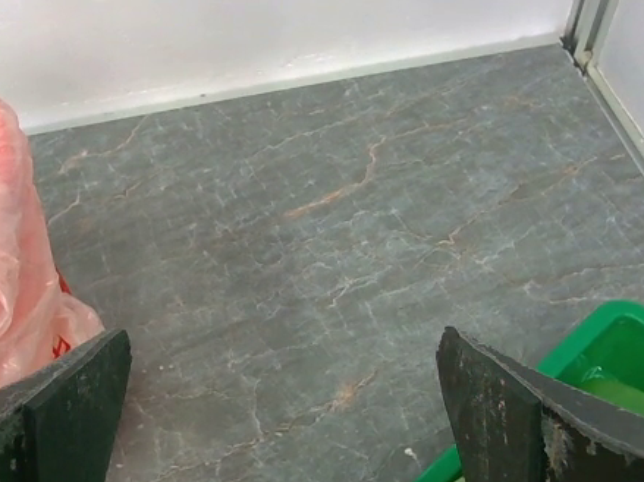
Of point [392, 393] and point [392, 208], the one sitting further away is point [392, 208].
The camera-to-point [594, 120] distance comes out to 519 mm.
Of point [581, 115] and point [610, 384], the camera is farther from point [581, 115].
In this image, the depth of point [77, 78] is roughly 583 mm.
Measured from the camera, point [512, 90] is 554 mm away.
